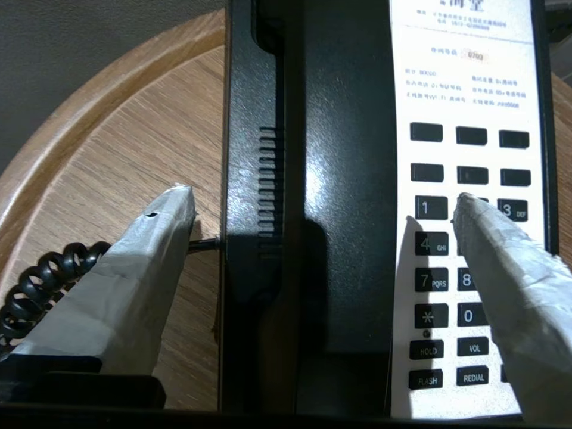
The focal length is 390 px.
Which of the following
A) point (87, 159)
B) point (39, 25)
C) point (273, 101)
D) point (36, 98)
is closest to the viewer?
point (273, 101)

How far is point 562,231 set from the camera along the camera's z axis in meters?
0.232

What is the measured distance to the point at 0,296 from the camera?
16.9 centimetres

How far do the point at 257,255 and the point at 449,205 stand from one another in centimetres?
8.3

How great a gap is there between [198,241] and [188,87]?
8.3cm

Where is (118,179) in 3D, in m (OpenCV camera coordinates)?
(-0.083, -0.018, 0.193)

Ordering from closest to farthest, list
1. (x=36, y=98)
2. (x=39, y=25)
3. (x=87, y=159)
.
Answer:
(x=87, y=159) → (x=39, y=25) → (x=36, y=98)

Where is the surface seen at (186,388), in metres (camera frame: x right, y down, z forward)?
(-0.046, 0.080, 0.177)

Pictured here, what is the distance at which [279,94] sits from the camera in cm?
15.8

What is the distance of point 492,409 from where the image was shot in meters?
0.161

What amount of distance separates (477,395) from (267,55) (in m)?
0.167

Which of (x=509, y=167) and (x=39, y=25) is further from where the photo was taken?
(x=39, y=25)

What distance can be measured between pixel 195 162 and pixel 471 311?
146 mm

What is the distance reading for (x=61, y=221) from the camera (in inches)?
7.23

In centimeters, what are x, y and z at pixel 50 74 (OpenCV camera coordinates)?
(-22.3, -13.3, 36.6)

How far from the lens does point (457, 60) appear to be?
168mm

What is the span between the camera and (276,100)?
158 mm

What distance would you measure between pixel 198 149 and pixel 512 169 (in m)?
0.148

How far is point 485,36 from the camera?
0.568 feet

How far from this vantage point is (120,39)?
0.350 metres

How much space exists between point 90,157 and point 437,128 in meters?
0.163

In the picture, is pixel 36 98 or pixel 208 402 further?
pixel 36 98

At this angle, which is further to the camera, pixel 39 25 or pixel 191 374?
pixel 39 25
